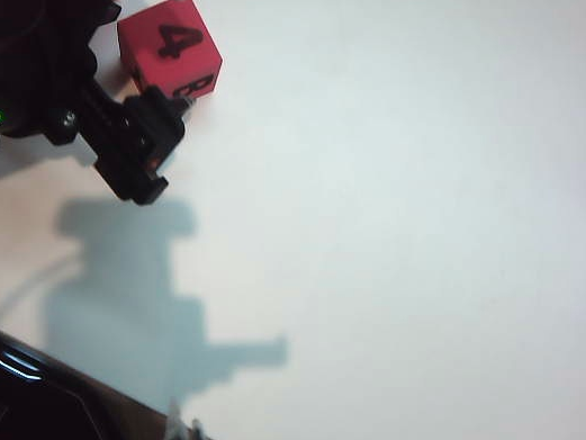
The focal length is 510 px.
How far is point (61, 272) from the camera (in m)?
0.351
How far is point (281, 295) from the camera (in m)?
0.376
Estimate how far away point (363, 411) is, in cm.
37.9
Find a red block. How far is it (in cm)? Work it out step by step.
Location: (169, 52)
Edge pixels: (129, 72), (209, 36)
Span in pixels = √((209 − 129)² + (72 − 36)²) = 88 px
Real span ≈ 6.0 cm
Depth = focal length × real span / span in pixels = 510 × 6.0 / 88 = 34.8 cm
